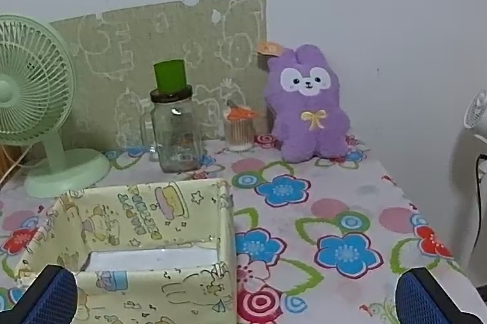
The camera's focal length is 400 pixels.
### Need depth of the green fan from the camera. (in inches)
19.7

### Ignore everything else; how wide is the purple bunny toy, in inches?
4.6

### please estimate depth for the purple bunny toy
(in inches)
25.5

